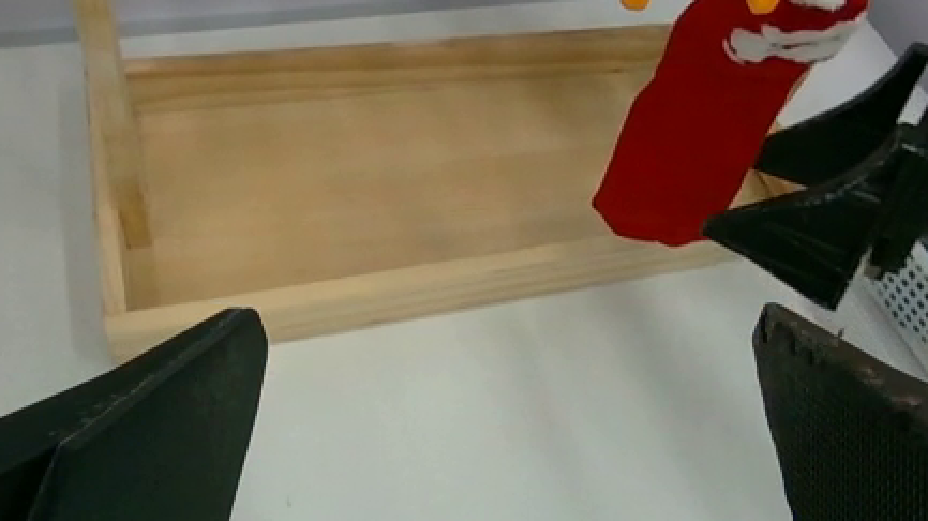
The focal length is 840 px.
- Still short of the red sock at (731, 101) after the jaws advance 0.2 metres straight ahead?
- Yes.
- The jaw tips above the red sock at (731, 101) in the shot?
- No.
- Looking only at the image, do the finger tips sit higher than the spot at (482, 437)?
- Yes.
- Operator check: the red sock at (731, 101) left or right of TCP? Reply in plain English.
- Right, that's it.
